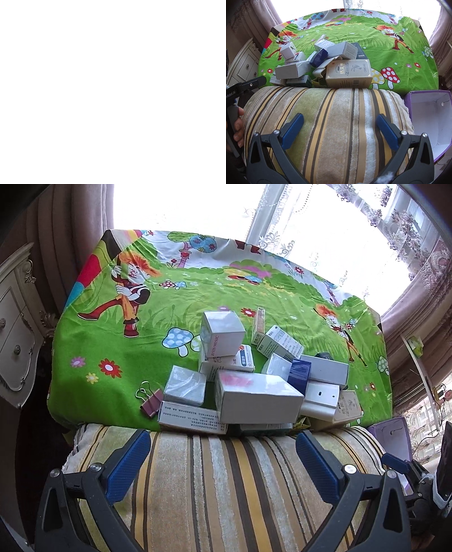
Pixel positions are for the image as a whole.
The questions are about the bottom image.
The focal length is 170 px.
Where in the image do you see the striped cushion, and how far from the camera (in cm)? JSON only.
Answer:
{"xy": [226, 490], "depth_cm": 11.9}

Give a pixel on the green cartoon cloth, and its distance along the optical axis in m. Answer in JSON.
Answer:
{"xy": [113, 360], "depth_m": 0.212}

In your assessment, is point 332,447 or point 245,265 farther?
point 245,265

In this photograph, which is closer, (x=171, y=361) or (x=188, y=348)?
(x=171, y=361)

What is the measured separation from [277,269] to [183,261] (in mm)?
336

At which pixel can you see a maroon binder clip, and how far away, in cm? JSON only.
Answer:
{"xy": [151, 400], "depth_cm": 19.7}

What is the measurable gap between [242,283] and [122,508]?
512 millimetres

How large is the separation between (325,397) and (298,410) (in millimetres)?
69

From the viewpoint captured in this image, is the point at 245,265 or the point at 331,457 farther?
the point at 245,265

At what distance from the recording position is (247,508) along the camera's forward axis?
108 millimetres

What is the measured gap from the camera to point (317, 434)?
211 mm

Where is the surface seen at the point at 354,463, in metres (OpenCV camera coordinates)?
(0.156, 0.100, 0.146)

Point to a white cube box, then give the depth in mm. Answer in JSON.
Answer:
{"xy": [222, 332], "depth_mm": 183}

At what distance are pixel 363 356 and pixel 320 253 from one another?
495 millimetres

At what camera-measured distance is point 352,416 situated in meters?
0.214

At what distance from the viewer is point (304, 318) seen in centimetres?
41.6

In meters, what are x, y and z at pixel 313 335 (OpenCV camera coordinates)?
(0.220, -0.110, 0.377)

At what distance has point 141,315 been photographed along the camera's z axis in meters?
0.280

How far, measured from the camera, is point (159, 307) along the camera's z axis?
29.9cm

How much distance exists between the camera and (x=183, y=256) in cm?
42.8

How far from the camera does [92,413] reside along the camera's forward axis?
0.173m

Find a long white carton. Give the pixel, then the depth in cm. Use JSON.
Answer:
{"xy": [257, 399], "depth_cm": 16.5}
